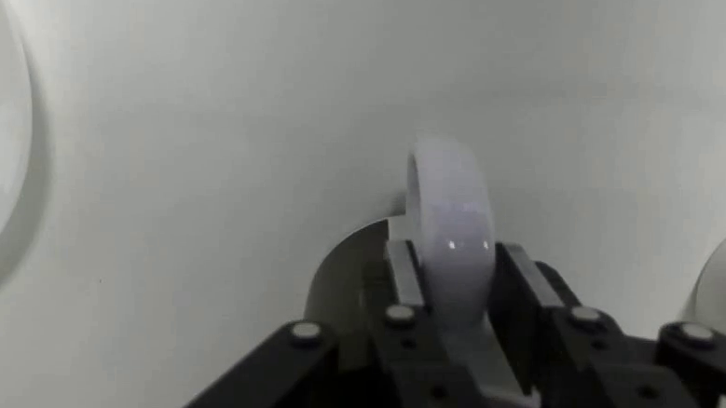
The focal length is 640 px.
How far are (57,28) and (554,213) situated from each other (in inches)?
7.36

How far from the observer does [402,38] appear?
0.215m

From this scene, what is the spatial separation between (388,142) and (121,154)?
97mm

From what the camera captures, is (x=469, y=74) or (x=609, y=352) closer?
(x=609, y=352)

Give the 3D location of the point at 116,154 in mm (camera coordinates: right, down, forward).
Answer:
(-91, -18, 229)

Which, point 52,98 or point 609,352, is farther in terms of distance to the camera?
point 52,98

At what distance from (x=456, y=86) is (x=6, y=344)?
0.688 ft

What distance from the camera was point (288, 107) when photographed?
22.3cm

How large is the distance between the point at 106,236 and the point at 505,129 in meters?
0.154

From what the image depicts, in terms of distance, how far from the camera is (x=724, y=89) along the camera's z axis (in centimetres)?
22.2

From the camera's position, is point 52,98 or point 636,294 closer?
point 52,98

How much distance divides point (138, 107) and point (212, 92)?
0.028 metres

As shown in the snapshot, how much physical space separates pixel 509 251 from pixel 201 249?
0.127 m

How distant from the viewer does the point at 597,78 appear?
8.66 inches

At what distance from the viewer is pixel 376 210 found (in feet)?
0.780

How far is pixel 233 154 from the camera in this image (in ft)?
0.753

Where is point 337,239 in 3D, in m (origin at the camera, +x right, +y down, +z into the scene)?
(-0.010, 0.014, 0.242)

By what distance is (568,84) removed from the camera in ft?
0.724

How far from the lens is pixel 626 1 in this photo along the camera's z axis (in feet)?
0.693

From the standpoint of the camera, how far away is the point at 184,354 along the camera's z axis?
0.261 metres

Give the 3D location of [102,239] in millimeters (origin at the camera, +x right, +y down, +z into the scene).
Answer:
(-101, 14, 242)

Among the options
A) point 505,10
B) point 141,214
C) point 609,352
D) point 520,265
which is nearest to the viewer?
point 609,352

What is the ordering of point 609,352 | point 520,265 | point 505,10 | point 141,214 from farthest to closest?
point 141,214, point 505,10, point 520,265, point 609,352
